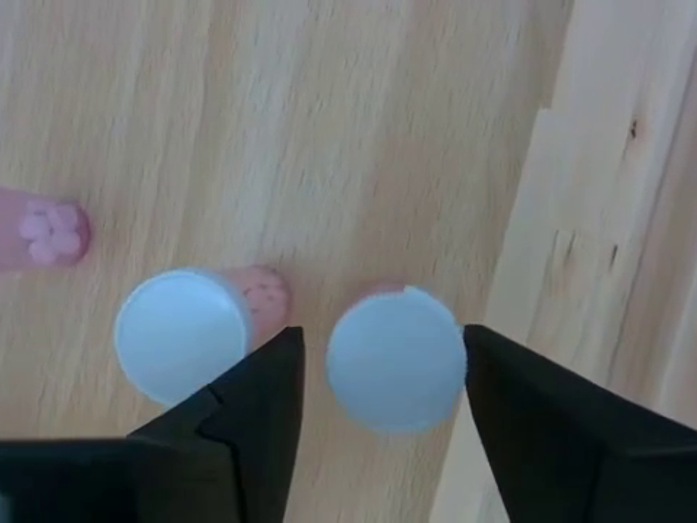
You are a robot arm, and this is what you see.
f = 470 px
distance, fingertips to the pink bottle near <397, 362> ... 0.02 metres
